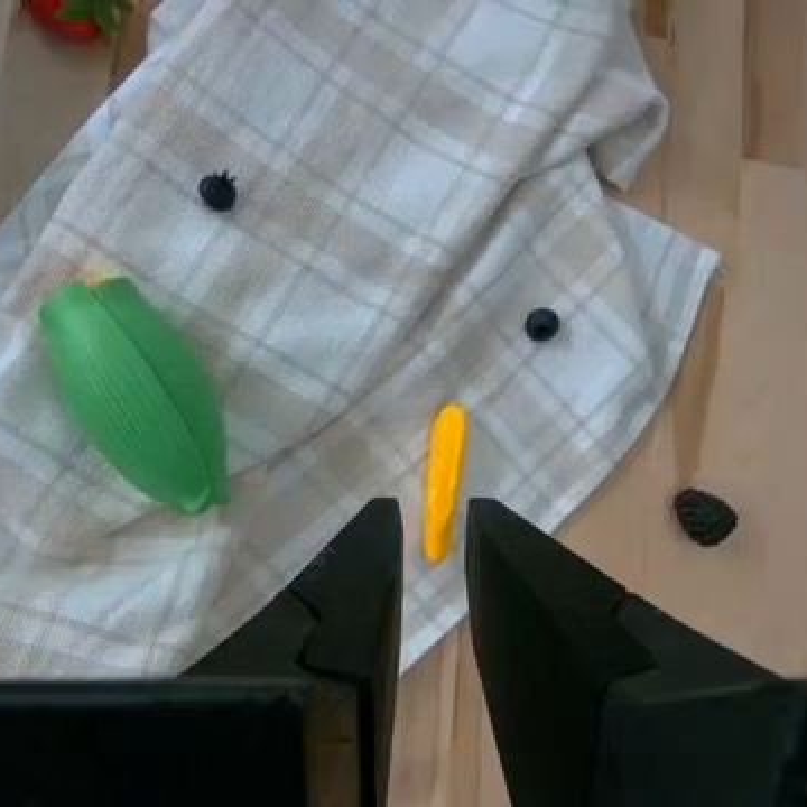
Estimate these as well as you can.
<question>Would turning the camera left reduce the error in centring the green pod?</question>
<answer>yes</answer>
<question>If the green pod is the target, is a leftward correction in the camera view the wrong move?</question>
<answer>no</answer>
